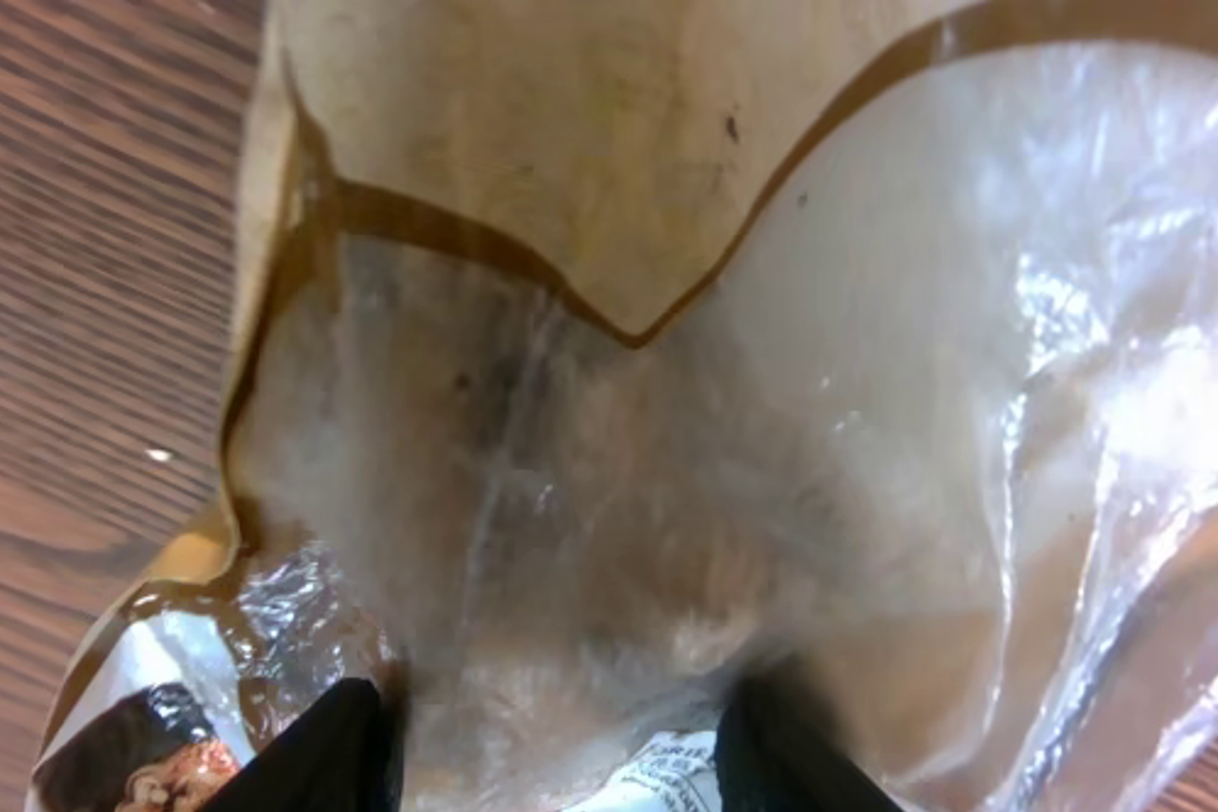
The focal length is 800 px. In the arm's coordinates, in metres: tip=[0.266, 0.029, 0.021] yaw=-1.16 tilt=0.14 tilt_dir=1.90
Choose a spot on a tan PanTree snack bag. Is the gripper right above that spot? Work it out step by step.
Tan PanTree snack bag: pixel (774, 314)
Spot straight below the gripper: (528, 719)
Gap right in the image ~ 0.026 m
Gap up in the image ~ 0.044 m
Image right, in the arm's axes = (cos(yaw), sin(yaw)) = (cos(-1.16), sin(-1.16)) = (0.399, -0.917)
Image up, in the arm's axes = (-sin(yaw), cos(yaw)) = (0.917, 0.399)
Move = gap right * image right + gap up * image up = 0.026 * (0.399, -0.917) + 0.044 * (0.917, 0.399) = (0.051, -0.006) m
Goal = tip + move = (0.266, 0.029) + (0.051, -0.006) = (0.317, 0.023) m
Distance to move = sqrt(0.051**2 + (-0.006)**2) = 0.051 m
Lined up (within 0.02 m)? 0.051 >= 0.02, so no
